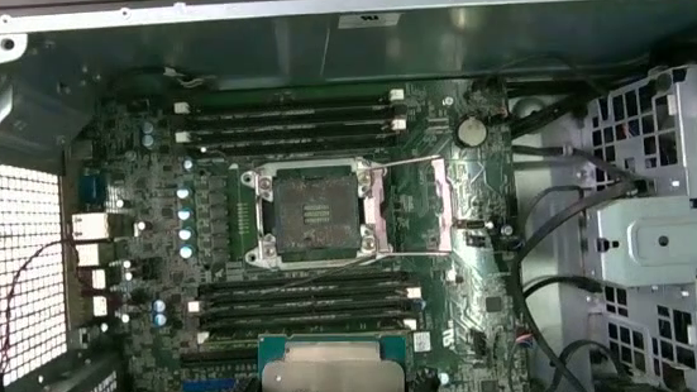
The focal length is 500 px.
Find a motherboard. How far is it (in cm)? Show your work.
Location: (345, 209)
Edge pixels: (112, 264), (506, 265)
Size in pixels = sqrt((506 - 112)**2 + (265 - 264)**2) = 394 px
Physical size ~ 28.0 cm
Depth = focal length * physical size / size in pixels = 500 * 28.0 / 394 = 35.5 cm
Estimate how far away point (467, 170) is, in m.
0.360
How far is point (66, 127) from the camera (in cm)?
28.9
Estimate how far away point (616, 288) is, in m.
0.349
